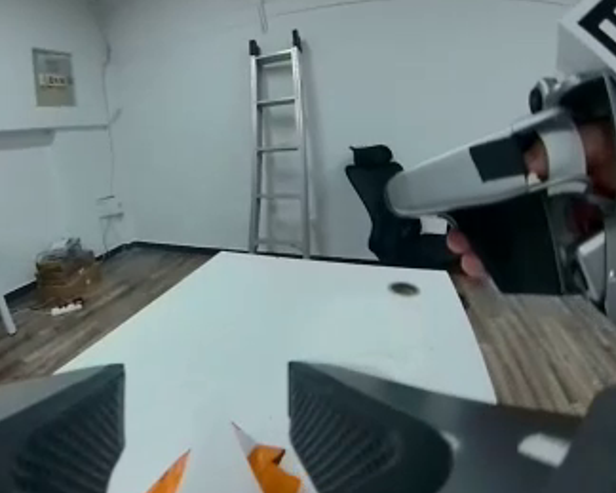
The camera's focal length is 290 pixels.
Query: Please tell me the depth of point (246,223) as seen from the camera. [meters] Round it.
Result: Depth: 2.36 meters.
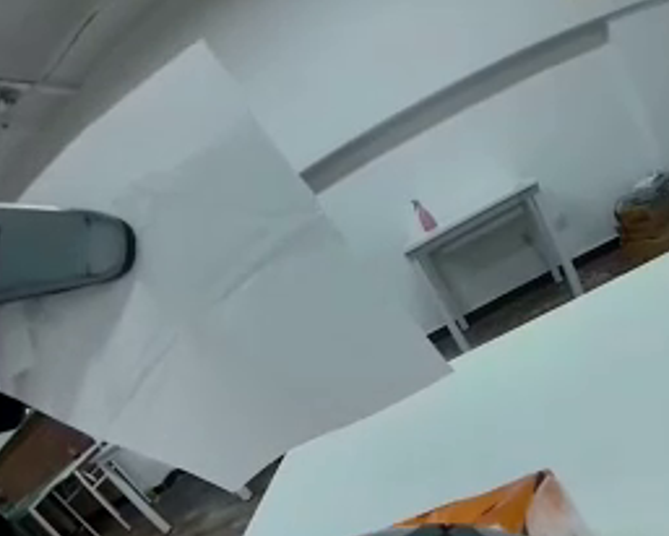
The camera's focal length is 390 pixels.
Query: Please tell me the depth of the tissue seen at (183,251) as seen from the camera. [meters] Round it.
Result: Depth: 0.16 meters.
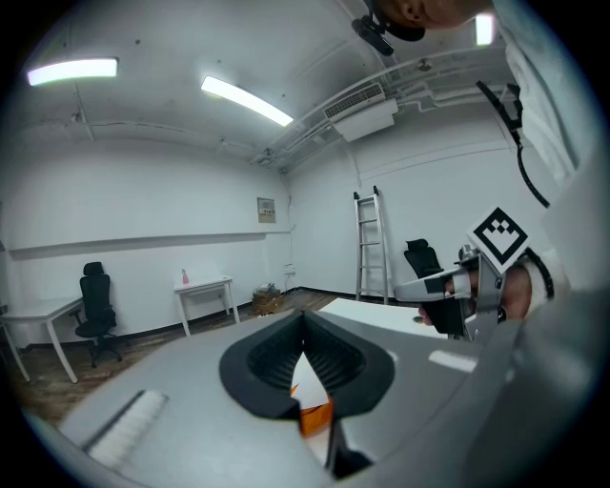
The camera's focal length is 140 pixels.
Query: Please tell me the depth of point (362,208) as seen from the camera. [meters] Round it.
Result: Depth: 2.14 meters.
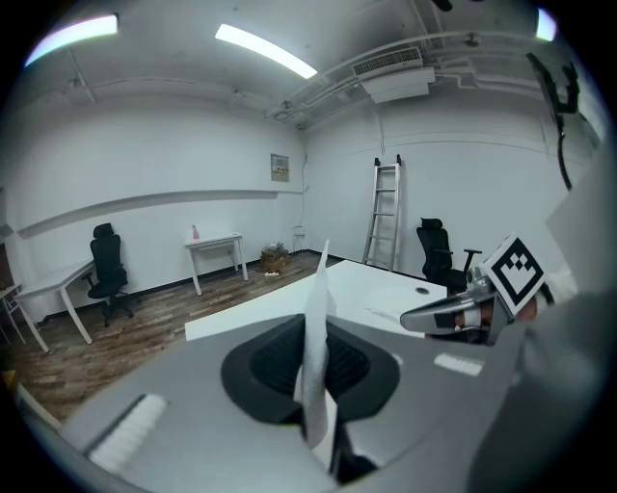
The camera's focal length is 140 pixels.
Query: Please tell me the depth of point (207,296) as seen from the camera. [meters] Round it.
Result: Depth: 1.61 meters.
